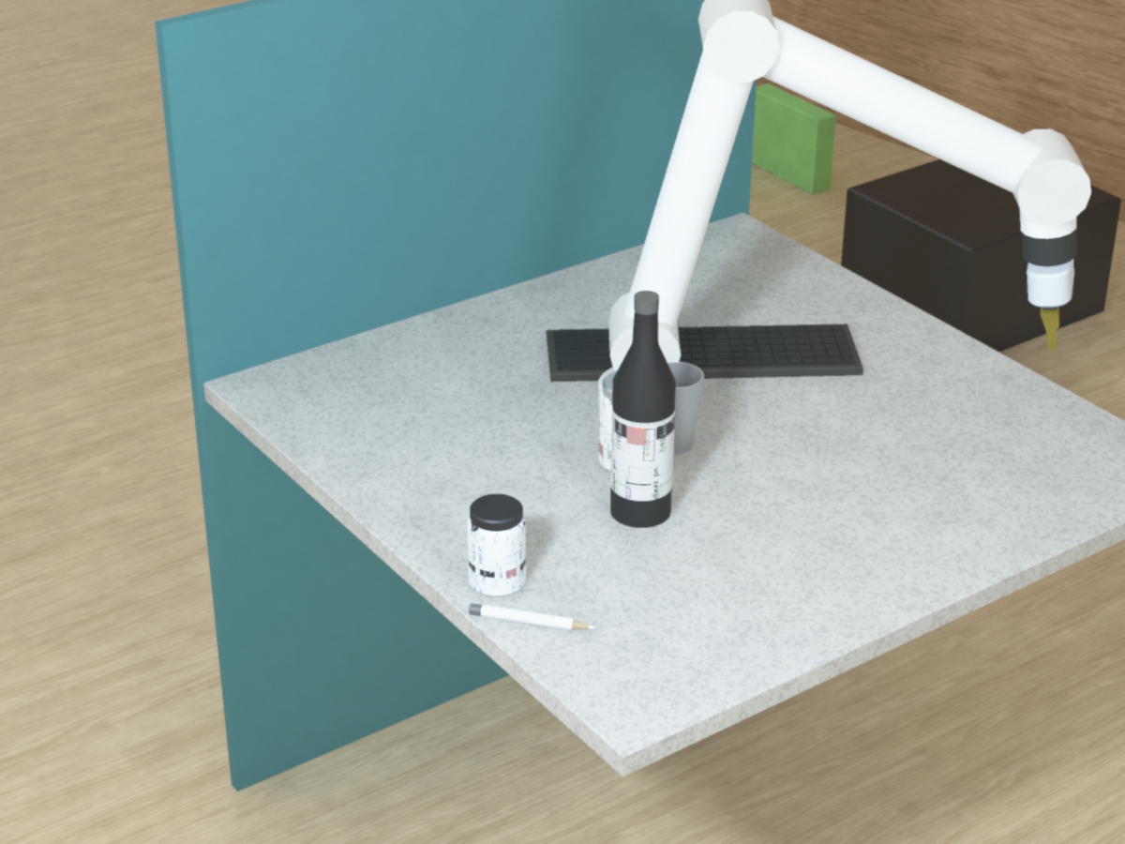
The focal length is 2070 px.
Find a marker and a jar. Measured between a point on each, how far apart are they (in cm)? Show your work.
Marker: pixel (526, 617), depth ~ 237.0 cm
Jar: pixel (497, 545), depth ~ 237.9 cm
Difference across the image ~ 8.9 cm
Depth difference = 237.9 - 237.0 = 0.9 cm
Distance = sqrt(difference across the image**2 + depth difference**2) = sqrt(8.9**2 + 0.9**2) = 8.9 cm
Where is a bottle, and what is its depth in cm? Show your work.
Location: (642, 424)
Edges: (612, 408), (674, 409)
Size in the image = sqrt((674 - 612)**2 + (409 - 408)**2) = 62 px
Physical size ~ 7.4 cm
Depth = focal length * physical size / size in the image = 2070 * 7.4 / 62 = 247.1 cm
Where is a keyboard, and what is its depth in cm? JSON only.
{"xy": [720, 352], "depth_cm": 289.9}
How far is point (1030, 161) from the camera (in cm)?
260.6
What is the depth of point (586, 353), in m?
2.894
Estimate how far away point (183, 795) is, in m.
3.212
